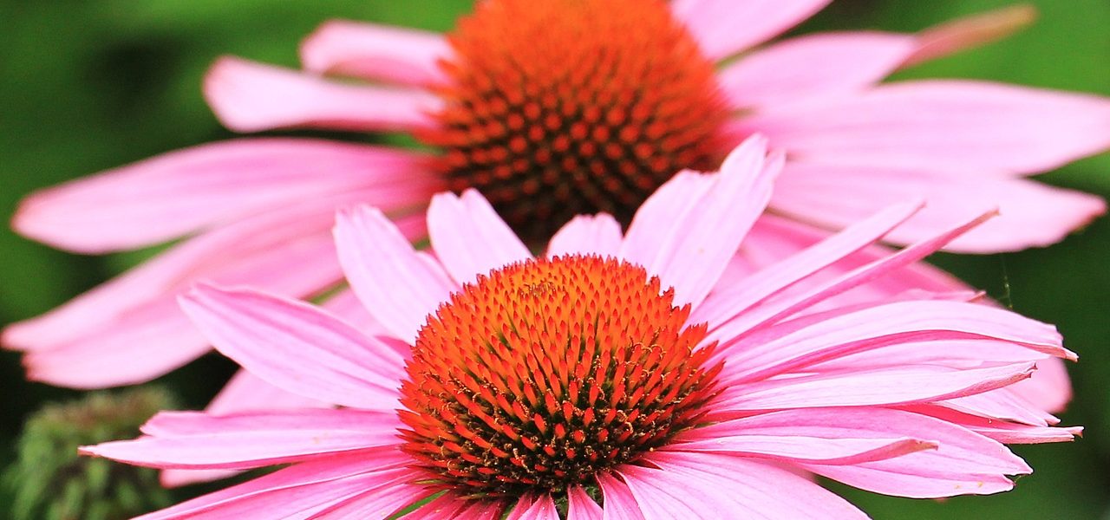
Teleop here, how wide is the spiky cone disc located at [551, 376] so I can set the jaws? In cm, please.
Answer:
About 2.9cm
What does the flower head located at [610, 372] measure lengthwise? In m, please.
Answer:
About 0.090m
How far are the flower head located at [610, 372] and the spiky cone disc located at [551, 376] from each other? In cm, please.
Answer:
About 0.6cm
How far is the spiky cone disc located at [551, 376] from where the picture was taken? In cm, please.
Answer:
About 17.6cm
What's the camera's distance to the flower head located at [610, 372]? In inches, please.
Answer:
About 7.0in
